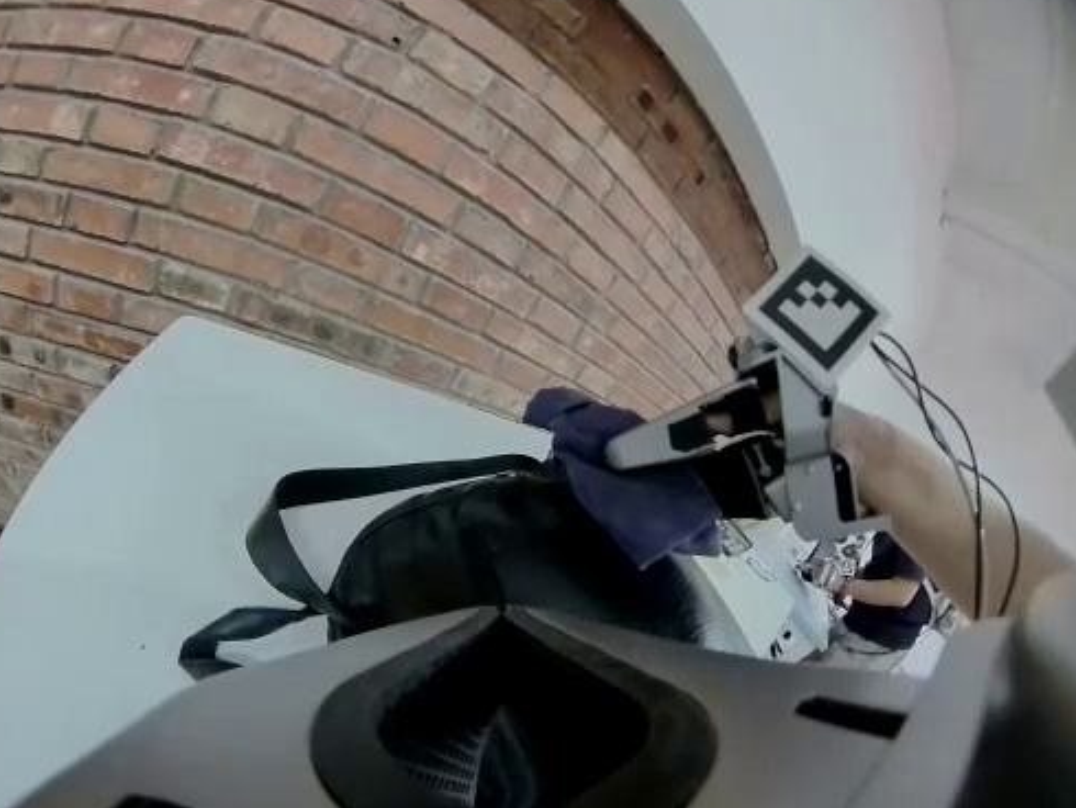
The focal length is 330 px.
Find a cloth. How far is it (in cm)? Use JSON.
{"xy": [655, 512], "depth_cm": 20.3}
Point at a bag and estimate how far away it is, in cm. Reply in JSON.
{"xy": [503, 539], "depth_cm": 25.9}
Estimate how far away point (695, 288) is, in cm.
64.4
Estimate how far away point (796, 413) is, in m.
0.135
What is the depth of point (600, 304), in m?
0.590
